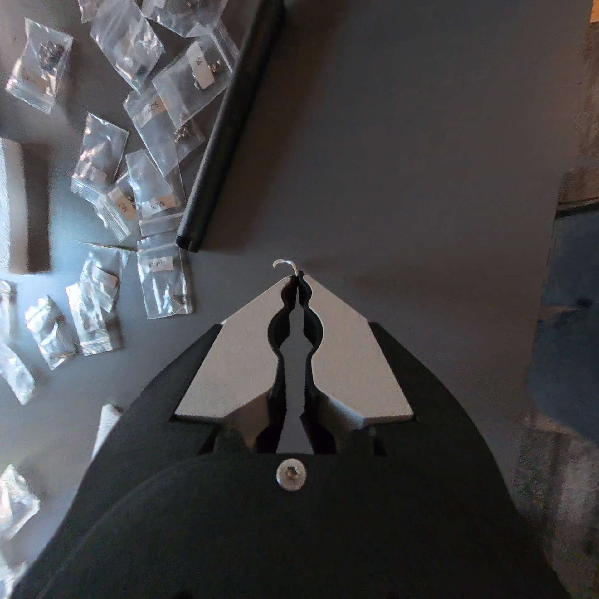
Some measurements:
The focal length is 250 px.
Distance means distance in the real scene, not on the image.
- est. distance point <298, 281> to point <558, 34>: 17 cm.
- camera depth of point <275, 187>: 16 cm.
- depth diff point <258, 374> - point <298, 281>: -6 cm.
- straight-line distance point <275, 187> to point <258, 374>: 13 cm.
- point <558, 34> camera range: 12 cm.
